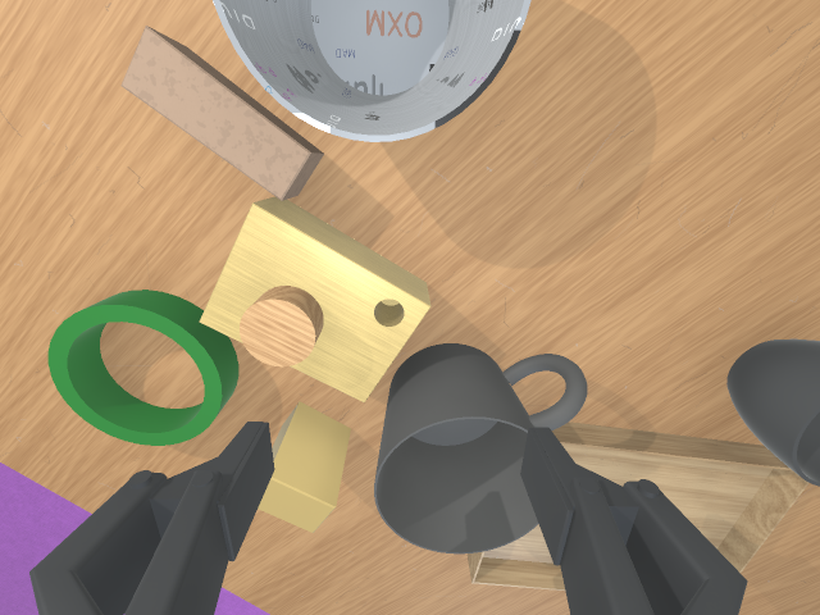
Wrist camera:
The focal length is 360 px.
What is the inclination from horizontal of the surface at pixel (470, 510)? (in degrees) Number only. 87
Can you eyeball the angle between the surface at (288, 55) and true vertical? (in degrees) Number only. 23
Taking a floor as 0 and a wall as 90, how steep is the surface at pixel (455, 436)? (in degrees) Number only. 0
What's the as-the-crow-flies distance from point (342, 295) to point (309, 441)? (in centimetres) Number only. 10.4
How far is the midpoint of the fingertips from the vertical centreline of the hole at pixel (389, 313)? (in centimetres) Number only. 1.7
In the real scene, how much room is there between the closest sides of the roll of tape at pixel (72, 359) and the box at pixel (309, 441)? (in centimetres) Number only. 3.9
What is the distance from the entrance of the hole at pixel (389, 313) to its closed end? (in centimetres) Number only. 2.9
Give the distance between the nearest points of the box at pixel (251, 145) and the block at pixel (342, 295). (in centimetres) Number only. 0.5
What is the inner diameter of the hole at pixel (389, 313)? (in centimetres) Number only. 1.5
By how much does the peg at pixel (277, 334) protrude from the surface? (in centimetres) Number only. 1.9
